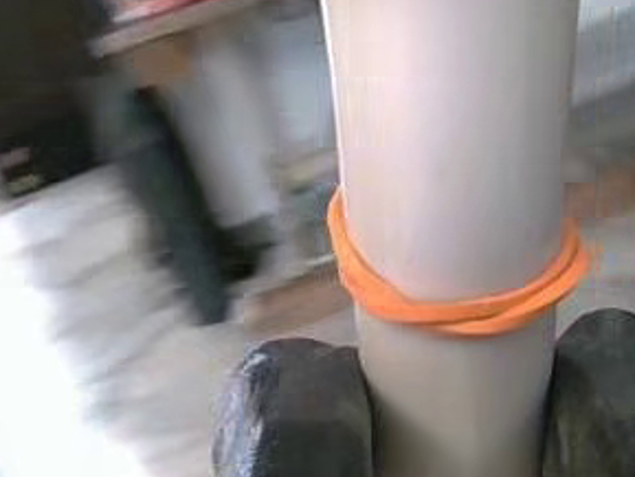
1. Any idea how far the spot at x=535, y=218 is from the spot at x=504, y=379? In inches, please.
0.6
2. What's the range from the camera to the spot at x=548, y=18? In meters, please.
0.070
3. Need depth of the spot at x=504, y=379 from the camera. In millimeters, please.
82
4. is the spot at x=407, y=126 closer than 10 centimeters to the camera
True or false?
true
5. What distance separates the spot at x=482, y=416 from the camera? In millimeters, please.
85
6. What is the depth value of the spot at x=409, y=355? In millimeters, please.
82
